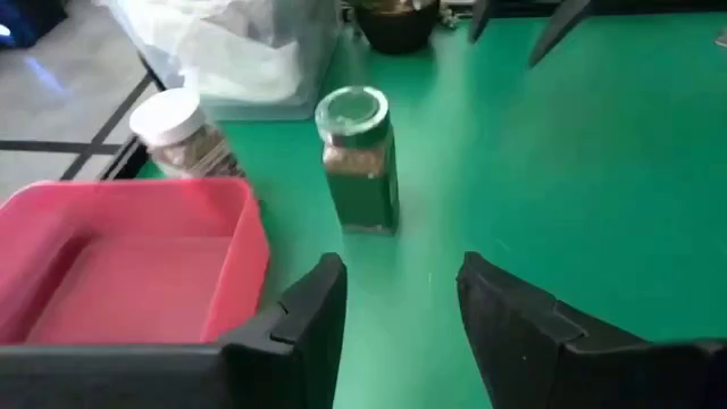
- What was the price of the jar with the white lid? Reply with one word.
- Unknown
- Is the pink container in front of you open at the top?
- Yes, the pink container is open at the top.
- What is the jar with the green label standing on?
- It is standing on a green surface.
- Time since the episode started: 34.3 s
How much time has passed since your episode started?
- 34.3 s have passed since the episode started.
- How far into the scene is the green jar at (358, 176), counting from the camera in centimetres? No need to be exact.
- Roughly 23 centimetres.
